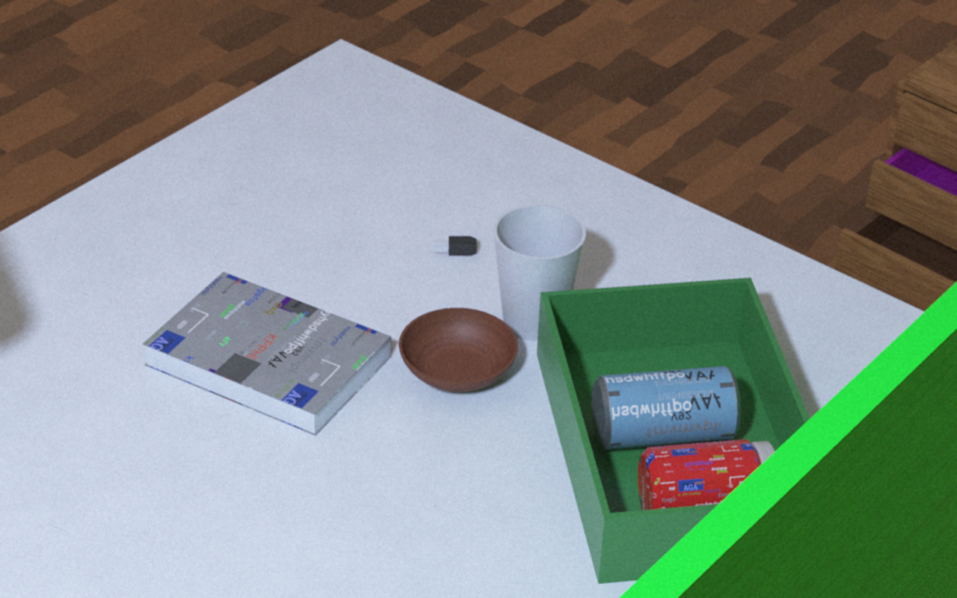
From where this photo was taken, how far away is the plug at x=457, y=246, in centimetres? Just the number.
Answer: 202
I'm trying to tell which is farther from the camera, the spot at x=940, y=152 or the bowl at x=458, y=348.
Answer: spot at x=940, y=152
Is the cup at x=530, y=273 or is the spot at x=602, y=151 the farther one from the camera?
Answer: spot at x=602, y=151
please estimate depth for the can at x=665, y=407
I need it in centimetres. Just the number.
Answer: 177
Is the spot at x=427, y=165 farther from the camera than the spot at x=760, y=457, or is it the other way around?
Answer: spot at x=427, y=165
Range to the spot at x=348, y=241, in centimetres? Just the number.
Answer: 205
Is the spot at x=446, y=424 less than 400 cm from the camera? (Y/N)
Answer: Y
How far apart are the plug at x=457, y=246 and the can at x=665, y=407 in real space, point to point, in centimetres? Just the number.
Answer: 35
